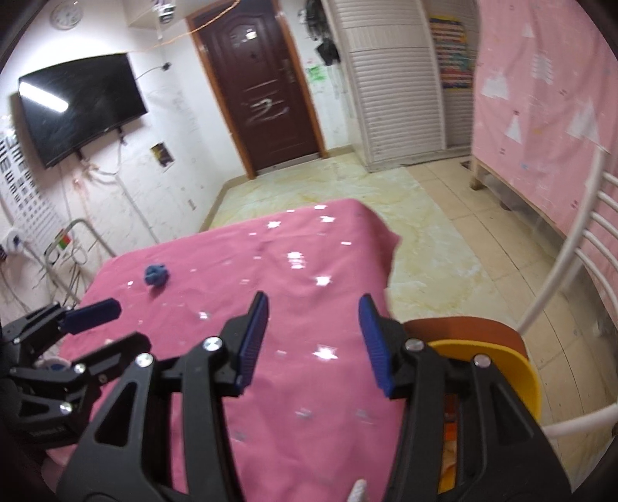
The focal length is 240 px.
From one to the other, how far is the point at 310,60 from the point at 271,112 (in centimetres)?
67.5

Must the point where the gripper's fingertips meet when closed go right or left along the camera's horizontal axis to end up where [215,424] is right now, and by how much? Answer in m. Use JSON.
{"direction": "left", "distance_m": 0.026}

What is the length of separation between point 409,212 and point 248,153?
70.41 inches

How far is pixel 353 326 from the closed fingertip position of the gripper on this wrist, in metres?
0.064

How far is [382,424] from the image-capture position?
115 millimetres

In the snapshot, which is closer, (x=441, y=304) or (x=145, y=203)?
(x=441, y=304)

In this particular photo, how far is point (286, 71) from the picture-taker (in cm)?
186.0

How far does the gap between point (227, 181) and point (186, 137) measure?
767 millimetres

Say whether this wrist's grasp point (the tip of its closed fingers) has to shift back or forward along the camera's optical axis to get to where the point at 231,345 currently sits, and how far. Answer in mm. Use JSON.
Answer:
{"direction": "back", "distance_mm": 52}

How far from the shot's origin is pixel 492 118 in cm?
93.4

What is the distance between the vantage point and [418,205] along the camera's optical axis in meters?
1.438

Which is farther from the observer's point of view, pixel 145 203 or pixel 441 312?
pixel 145 203

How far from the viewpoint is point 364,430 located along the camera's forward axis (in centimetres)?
11.4

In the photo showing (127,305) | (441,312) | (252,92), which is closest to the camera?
(127,305)

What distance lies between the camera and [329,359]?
0.529 ft

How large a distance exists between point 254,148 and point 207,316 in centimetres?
244.3

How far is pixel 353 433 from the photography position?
4.50 inches

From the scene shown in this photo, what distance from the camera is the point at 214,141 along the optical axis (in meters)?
2.197

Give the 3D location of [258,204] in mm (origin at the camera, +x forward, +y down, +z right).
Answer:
(2024, -341, -475)

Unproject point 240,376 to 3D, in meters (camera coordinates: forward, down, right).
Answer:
(0.065, 0.043, -0.023)

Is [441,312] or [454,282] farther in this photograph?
[454,282]

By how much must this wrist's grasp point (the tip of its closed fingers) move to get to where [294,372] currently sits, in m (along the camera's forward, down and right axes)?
(0.030, 0.060, -0.015)

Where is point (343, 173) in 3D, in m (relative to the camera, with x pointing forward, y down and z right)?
(2.029, -0.620, 0.269)

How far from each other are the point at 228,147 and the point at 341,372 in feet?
8.386

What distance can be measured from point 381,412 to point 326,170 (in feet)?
7.215

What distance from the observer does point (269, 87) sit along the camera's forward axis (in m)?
1.956

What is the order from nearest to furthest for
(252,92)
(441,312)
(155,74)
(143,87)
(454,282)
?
1. (441,312)
2. (454,282)
3. (143,87)
4. (155,74)
5. (252,92)
